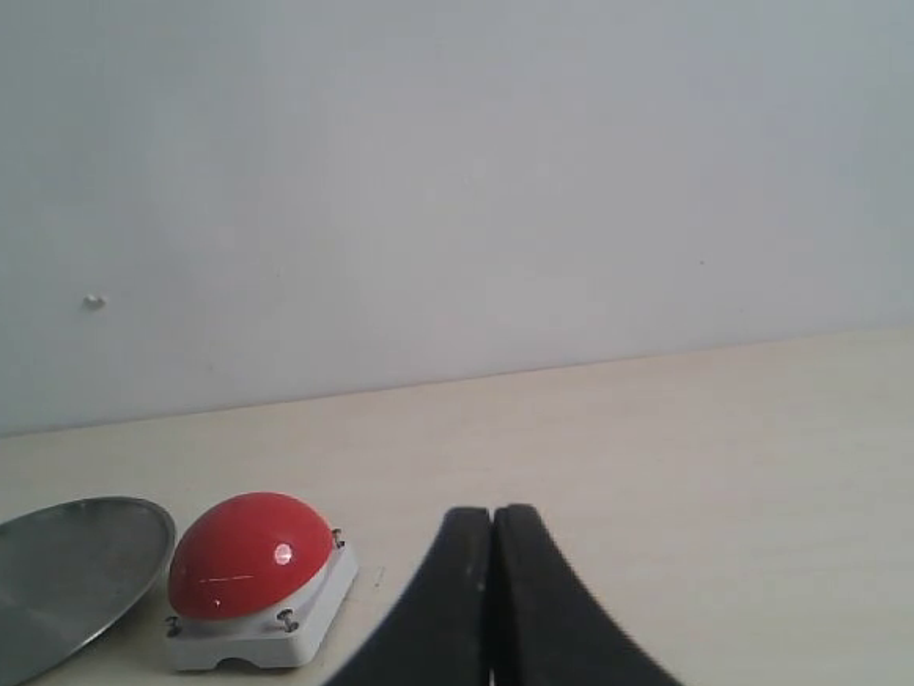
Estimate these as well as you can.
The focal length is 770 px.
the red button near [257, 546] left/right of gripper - Left
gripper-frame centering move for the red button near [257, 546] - Left 4.7 inches, then down 6.7 inches
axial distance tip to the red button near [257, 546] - 9.9 inches
